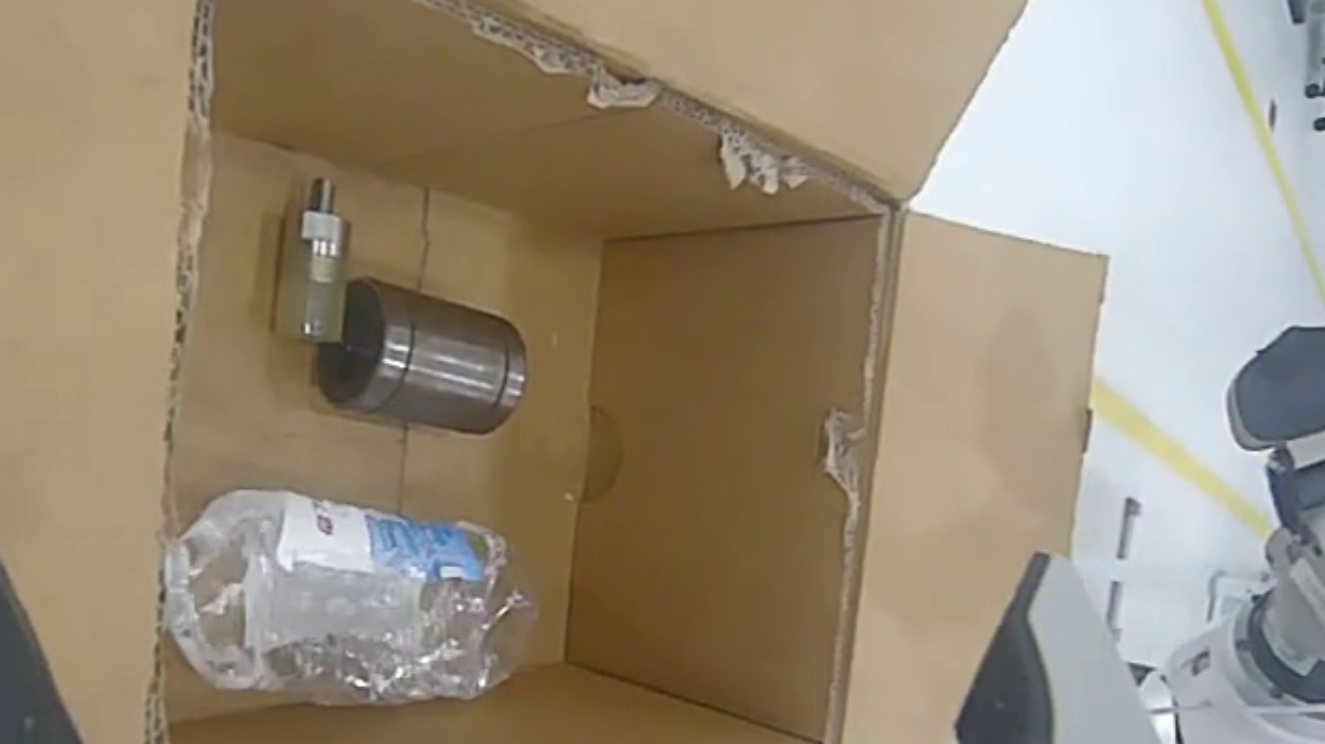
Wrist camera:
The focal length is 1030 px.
Prompt: the cylinder seen at (409, 355) broader than 2 centimetres
Response: yes

Prompt: Looking at this picture, how long is the cylinder seen at (409, 355)? Use cm. Number only.
Response: 8

